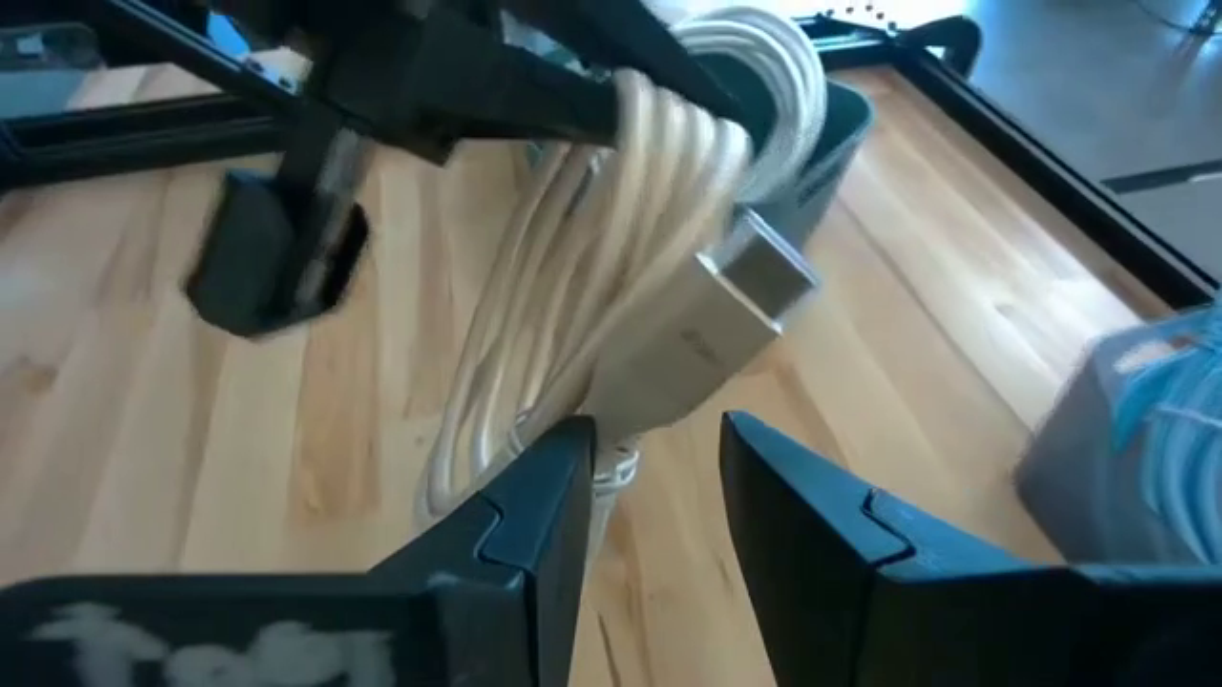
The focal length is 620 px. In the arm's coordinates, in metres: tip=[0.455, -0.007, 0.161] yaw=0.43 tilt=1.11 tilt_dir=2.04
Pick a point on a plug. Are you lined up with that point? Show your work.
Plug: at (758, 277)
Going straight down, the gripper lands at: (669, 448)
Error right in the image ≈ 0.014 m
Error up in the image ≈ 0.008 m
Image right, in the arm's axes = (cos(yaw), sin(yaw)) = (cos(0.43), sin(0.43)) = (0.909, 0.417)
Image up, in the arm's axes = (-sin(yaw), cos(yaw)) = (-0.417, 0.909)
Move = error right × image right + error up × image up = 0.014 × (0.909, 0.417) + 0.008 × (-0.417, 0.909) = (0.009, 0.013) m
Target = tip + move = (0.455, -0.007) + (0.009, 0.013) = (0.464, 0.006) m
Length of the move = √(0.009² + 0.013²) = 0.016 m
Lined up (within 0.02 m)? 0.016 < 0.02, so yes
